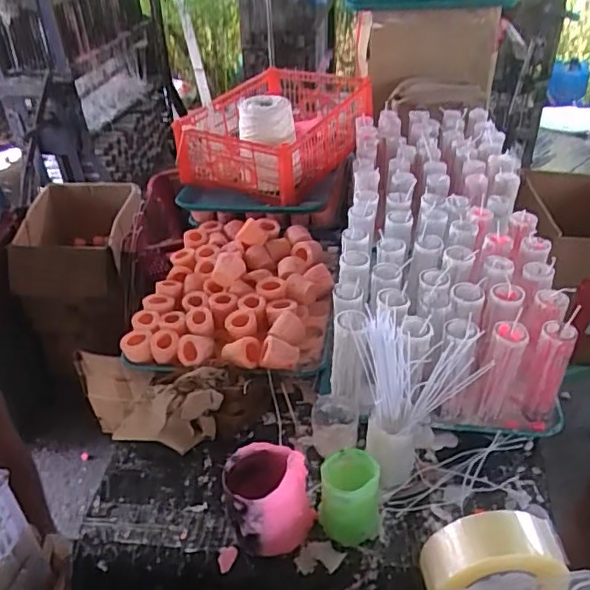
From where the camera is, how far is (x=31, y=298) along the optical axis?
1.558 m

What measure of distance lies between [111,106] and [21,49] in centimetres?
53.3

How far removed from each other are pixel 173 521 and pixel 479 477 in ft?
1.275

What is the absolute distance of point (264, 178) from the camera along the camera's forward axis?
121.2cm

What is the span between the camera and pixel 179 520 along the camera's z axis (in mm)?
714

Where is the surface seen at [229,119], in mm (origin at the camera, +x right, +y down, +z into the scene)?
(-172, -462, 1516)

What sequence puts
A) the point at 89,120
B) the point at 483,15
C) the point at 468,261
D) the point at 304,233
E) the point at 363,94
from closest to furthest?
1. the point at 468,261
2. the point at 304,233
3. the point at 363,94
4. the point at 483,15
5. the point at 89,120

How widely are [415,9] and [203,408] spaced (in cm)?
145.7

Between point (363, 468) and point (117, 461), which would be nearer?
point (363, 468)

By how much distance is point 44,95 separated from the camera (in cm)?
213.2

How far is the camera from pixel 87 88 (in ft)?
8.294

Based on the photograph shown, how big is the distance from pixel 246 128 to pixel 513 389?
0.780 m

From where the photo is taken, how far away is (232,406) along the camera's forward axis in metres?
0.817

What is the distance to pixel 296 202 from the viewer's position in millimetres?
1277

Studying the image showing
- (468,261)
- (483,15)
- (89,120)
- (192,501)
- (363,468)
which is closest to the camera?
(363,468)

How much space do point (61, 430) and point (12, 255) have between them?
509mm

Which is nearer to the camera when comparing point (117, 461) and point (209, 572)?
point (209, 572)

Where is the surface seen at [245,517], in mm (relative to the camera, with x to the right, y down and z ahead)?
(-54, 242, 628)

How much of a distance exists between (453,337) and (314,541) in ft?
0.990

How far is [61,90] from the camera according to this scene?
82.79 inches

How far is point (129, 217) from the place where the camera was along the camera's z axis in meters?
1.694

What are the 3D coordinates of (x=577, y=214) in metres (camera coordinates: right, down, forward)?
(0.772, -0.220, 1.576)
